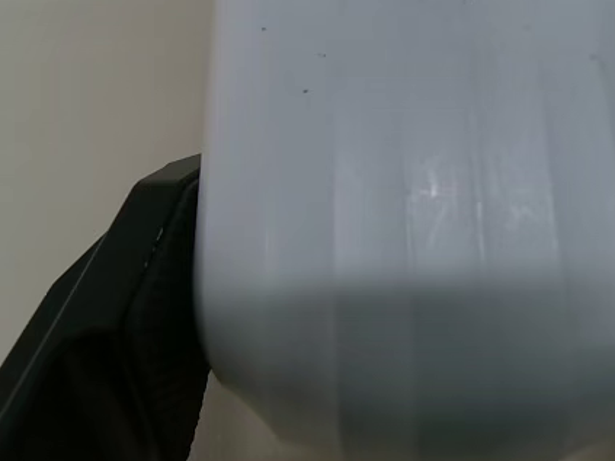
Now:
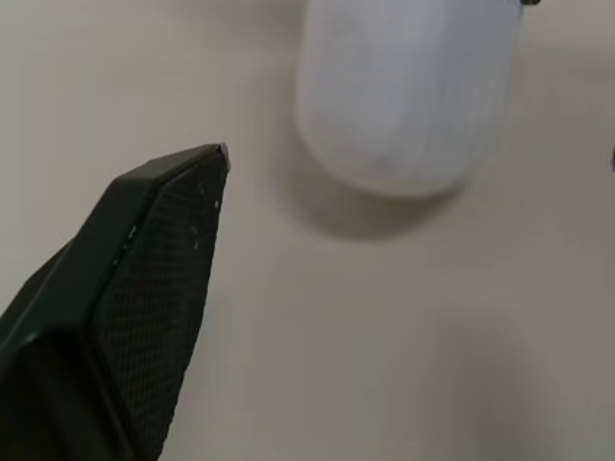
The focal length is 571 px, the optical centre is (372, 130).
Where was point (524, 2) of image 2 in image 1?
moved
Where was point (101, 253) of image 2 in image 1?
on the gripper
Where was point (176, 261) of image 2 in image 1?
on the gripper
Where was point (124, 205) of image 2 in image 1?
on the gripper
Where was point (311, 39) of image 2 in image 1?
moved
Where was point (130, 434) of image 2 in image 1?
on the gripper
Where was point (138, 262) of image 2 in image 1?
on the gripper
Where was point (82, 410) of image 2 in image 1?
on the gripper
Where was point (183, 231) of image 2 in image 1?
on the gripper
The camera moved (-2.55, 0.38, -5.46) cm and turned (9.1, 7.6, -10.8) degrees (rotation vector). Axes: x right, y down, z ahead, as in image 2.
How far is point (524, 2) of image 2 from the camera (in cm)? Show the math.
Match in image 1: it moved, so can't triangulate
Estimated depth ≈ 16.5 cm
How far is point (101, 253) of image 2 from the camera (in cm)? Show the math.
Match in image 1: it moves with the camera, so can't triangulate
Estimated depth ≈ 6.3 cm
